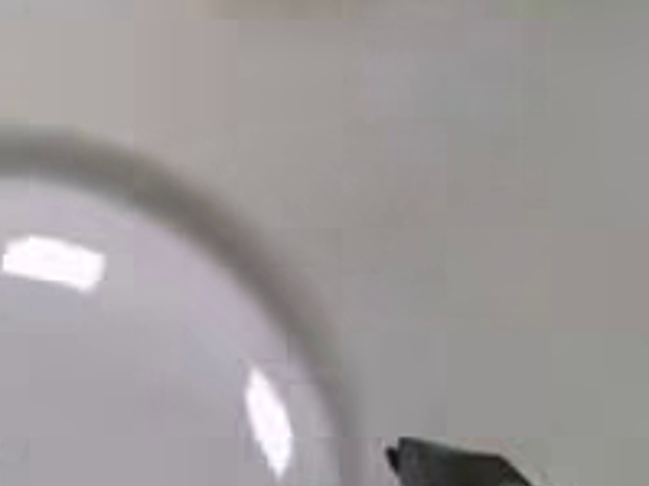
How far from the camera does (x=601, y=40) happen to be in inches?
22.35

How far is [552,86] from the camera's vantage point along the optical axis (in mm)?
557

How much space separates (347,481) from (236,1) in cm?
22.8

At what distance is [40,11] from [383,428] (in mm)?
249

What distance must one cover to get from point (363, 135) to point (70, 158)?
0.140m

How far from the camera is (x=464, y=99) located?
54.0 cm

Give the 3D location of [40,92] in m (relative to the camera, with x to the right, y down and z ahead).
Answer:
(-0.126, -0.067, 0.467)

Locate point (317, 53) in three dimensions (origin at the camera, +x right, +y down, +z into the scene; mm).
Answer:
(-5, -89, 514)

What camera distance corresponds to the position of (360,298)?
20.35 inches

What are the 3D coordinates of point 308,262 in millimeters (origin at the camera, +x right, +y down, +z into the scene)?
(-9, 9, 508)

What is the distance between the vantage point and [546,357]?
0.550 metres

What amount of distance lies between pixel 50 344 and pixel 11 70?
122 millimetres

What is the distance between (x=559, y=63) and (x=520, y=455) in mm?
192

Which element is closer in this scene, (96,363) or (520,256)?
(96,363)

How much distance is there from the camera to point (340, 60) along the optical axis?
51.8 cm

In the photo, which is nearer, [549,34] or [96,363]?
[96,363]

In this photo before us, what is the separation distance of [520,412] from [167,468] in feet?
0.577

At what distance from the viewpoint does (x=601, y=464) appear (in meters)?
0.559

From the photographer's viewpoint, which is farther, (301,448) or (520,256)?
(520,256)

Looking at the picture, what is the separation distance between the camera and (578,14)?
564mm

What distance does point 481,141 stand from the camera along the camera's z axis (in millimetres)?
542
